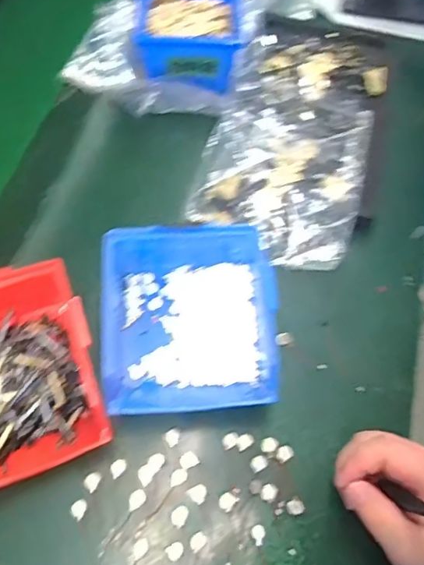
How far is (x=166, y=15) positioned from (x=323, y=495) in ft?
1.609

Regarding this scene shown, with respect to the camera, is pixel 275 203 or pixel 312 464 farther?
pixel 275 203

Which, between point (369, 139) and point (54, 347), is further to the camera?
point (369, 139)

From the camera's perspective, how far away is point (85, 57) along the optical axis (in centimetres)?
54.7

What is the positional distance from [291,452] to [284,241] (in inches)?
7.01

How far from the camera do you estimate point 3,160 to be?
50.0cm

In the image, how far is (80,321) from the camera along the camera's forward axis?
0.377 meters

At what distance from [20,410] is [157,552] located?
0.139 m

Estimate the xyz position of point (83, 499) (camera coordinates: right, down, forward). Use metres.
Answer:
(-0.091, 0.154, 0.386)

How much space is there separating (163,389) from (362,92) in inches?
14.39

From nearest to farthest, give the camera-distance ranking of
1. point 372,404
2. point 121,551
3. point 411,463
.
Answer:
1. point 411,463
2. point 121,551
3. point 372,404

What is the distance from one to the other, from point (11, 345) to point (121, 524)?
6.15 inches

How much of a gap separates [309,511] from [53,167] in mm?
368

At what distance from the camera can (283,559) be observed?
0.370 m

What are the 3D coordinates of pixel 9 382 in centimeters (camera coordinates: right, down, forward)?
(-15.4, 7.5, 40.9)

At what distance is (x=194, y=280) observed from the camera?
0.460 m

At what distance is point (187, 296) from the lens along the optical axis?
1.489ft

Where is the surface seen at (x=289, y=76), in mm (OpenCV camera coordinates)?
(80, -213, 544)

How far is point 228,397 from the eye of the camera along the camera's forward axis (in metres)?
0.403

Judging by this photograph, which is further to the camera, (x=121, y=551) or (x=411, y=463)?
(x=121, y=551)

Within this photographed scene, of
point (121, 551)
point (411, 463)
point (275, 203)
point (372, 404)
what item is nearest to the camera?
point (411, 463)

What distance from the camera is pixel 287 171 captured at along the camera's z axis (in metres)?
0.499

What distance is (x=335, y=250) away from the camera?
0.469 m
